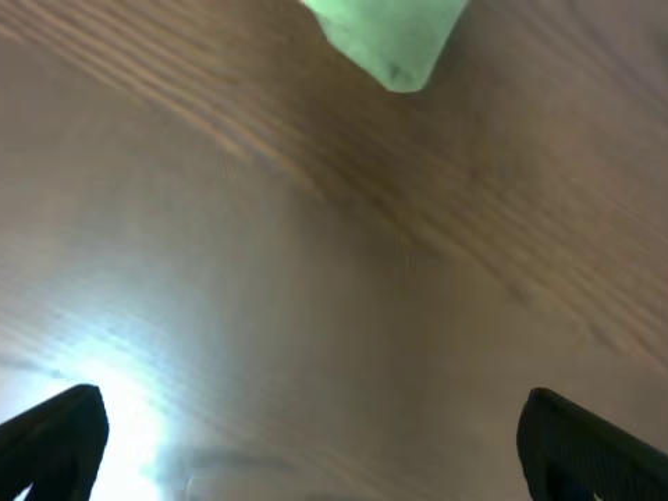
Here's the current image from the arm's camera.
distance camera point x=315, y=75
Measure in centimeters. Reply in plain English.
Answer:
Point x=315, y=75 is at a depth of 32.2 centimeters.
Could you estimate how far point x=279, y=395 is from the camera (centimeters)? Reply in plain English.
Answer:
The z-distance from the camera to point x=279, y=395 is 31.8 centimeters.
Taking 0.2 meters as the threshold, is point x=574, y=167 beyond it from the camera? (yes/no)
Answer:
yes
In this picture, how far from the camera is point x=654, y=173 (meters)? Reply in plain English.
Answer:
Measured from the camera, point x=654, y=173 is 0.389 meters away.
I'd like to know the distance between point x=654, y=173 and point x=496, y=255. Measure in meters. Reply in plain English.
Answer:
In the real scene, point x=654, y=173 and point x=496, y=255 are separated by 0.161 meters, point to point.
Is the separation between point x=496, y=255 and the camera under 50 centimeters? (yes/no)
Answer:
yes
